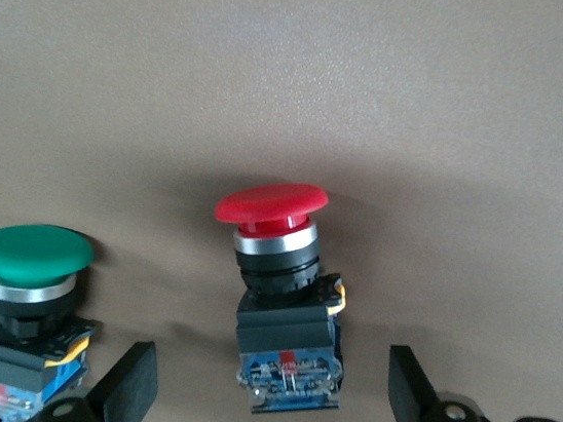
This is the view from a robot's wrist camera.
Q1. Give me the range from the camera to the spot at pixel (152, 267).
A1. 16.8cm.

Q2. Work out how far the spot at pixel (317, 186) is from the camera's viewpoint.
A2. Roughly 15.4cm from the viewpoint.

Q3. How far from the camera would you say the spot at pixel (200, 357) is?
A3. Roughly 17.3cm.

